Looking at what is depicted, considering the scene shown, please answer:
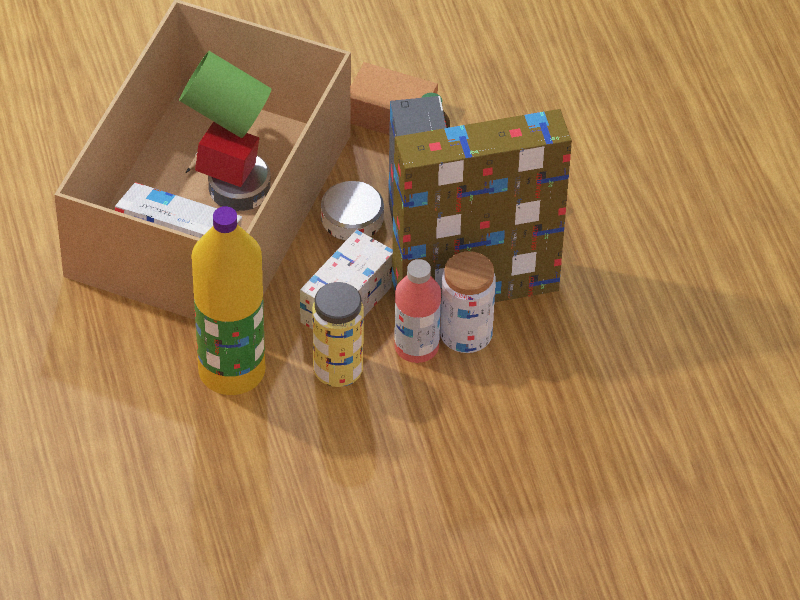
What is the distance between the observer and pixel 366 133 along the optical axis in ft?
14.449

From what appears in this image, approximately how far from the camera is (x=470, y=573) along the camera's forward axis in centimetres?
395.1

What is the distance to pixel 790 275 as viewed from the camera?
425.6cm

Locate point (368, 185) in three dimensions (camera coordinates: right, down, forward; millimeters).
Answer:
(-43, -156, 4299)

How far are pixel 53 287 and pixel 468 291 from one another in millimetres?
575

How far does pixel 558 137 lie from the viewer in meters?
3.997

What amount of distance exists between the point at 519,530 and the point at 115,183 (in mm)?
769

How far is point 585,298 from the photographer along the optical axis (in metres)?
4.227

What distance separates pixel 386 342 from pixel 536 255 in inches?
9.01

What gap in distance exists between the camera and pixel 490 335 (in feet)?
13.655

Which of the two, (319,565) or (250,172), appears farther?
(250,172)

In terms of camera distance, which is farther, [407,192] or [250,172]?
[250,172]

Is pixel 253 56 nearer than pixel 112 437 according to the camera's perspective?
No

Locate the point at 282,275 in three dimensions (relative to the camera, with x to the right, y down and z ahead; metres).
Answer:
(-0.158, -0.033, 4.244)

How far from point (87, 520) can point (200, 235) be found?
41.6 cm

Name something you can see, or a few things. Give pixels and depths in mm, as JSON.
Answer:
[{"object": "bottle", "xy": [417, 314], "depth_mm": 4075}]

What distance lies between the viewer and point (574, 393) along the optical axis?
412.8 cm

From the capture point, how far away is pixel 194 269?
3955 millimetres
